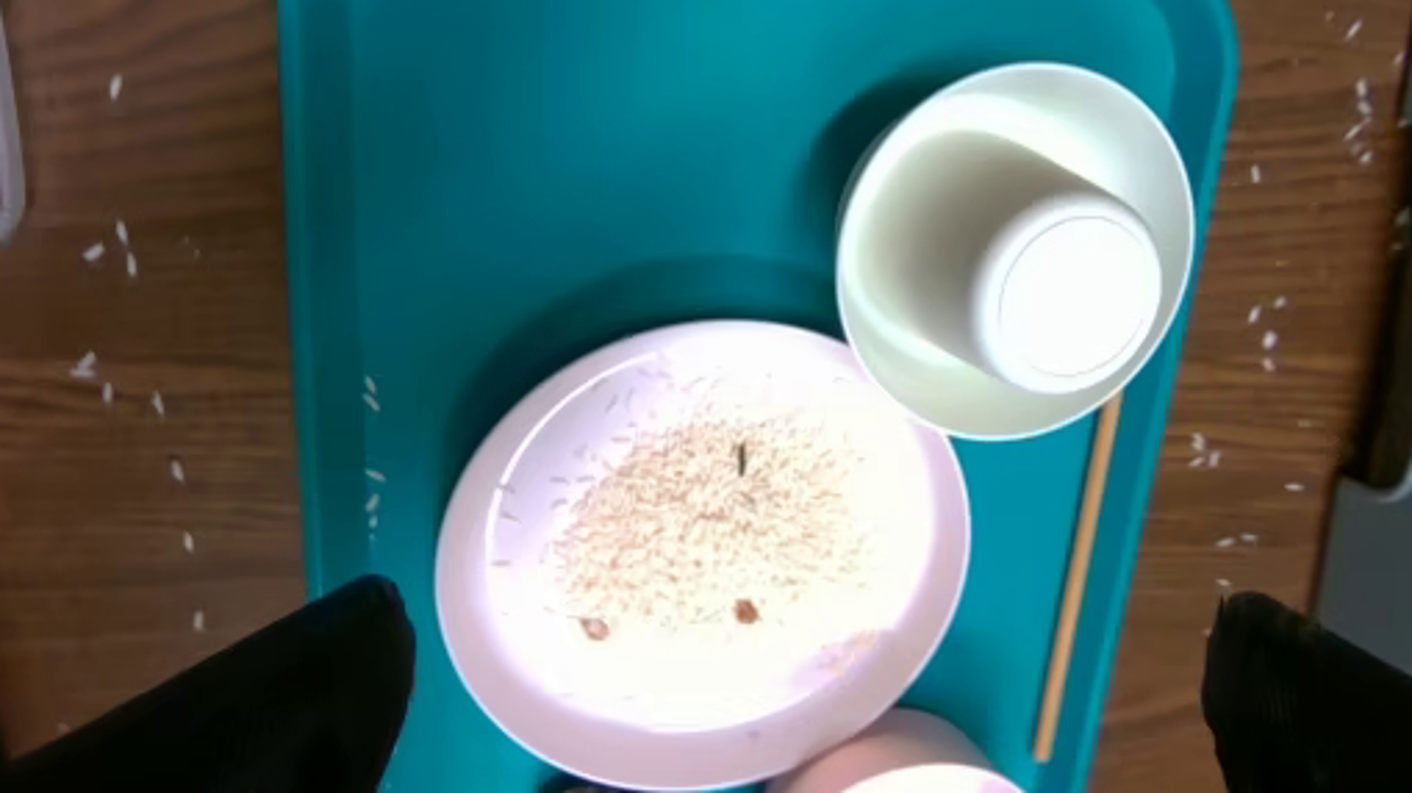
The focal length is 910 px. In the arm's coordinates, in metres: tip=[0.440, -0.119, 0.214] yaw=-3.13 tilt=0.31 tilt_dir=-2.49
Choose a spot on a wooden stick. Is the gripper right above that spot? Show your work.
Wooden stick: at (1097, 458)
Spot straight below the gripper: (647, 236)
Gap right in the image ≈ 0.171 m
Gap up in the image ≈ -0.096 m
Image right, in the arm's axes = (cos(yaw), sin(yaw)) = (cos(-3.13), sin(-3.13)) = (-1.000, -0.012)
Image up, in the arm's axes = (-sin(yaw), cos(yaw)) = (0.012, -1.000)
Move = gap right * image right + gap up * image up = 0.171 * (-1.000, -0.012) + (-0.096) * (0.012, -1.000) = (-0.172, 0.094) m
New position = tip + move = (0.440, -0.119) + (-0.172, 0.094) = (0.268, -0.025) m
Distance to move = sqrt((-0.172)^2 + 0.094^2) = 0.196 m
Lined up (within 0.02 m)? 0.196 >= 0.02, so no
